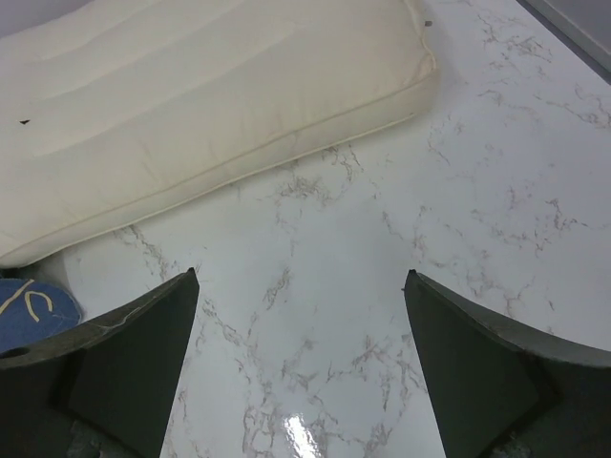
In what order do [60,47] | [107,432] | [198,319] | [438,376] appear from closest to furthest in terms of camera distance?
[107,432] < [438,376] < [198,319] < [60,47]

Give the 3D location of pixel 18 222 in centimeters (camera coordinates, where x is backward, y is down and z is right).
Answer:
(-34.7, -0.7, -26.8)

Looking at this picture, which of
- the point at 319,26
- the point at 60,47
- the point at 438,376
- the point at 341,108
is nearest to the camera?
the point at 438,376

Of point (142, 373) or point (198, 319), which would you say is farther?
point (198, 319)

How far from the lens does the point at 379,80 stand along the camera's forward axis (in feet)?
0.87

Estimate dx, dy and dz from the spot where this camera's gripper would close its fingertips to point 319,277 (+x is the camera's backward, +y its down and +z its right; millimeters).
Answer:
(-171, 20, 15)

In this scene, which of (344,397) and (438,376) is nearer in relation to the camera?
(438,376)

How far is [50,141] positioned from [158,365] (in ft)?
1.10

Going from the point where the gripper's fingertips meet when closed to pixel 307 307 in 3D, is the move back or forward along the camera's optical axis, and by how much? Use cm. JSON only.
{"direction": "forward", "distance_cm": 16.6}

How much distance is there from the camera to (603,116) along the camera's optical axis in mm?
284

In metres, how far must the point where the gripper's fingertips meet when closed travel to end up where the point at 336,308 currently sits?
0.17

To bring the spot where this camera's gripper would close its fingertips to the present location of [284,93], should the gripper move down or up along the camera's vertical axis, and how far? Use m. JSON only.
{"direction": "up", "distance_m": 0.126}

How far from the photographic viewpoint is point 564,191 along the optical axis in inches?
10.90

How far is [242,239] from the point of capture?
1.167ft

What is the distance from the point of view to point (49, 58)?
393mm

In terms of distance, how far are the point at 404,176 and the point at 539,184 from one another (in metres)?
0.10

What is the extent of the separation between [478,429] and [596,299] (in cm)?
22.6

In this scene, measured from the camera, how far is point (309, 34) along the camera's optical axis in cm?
30.0

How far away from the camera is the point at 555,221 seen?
0.896 feet

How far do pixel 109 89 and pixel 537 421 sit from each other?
1.323 feet

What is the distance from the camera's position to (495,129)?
12.12 inches

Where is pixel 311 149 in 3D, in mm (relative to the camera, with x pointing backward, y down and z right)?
(-314, -68, 7)

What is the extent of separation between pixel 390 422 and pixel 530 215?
0.19m

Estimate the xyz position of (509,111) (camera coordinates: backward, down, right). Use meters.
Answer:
(-0.309, -0.099, 0.172)

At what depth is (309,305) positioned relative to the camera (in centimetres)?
31.5

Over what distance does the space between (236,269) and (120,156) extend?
0.14 meters

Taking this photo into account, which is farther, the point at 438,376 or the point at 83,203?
the point at 83,203
